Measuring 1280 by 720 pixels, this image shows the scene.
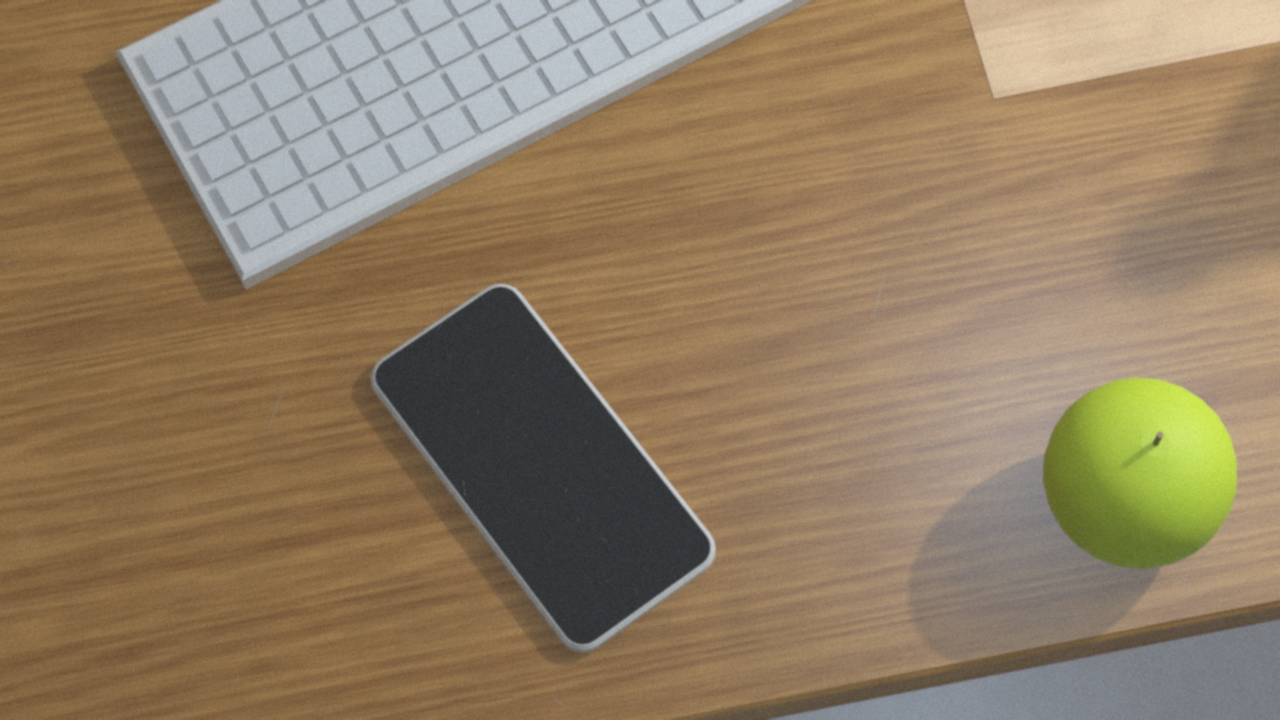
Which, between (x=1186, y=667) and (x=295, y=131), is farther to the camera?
(x=1186, y=667)

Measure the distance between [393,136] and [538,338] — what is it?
11.5 centimetres

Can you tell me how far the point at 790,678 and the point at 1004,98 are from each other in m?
0.29

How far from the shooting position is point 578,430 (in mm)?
1036

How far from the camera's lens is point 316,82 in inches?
42.88

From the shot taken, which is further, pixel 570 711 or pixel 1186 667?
pixel 1186 667

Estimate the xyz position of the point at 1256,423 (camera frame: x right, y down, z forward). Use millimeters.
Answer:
(263, 27, 1042)

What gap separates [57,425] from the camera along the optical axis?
41.26 inches

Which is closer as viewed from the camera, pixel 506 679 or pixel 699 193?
pixel 506 679

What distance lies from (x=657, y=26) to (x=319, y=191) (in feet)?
0.56

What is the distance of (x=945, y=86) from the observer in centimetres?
110.4

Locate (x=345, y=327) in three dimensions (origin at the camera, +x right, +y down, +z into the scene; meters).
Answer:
(-0.128, -0.014, 1.064)

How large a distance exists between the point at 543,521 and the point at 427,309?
0.11 m

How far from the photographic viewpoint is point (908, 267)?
1.07 meters

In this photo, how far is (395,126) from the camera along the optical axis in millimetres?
1081

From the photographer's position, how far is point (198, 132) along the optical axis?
1.08 m

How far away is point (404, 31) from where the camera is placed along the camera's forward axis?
3.603 feet

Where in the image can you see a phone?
(543,468)
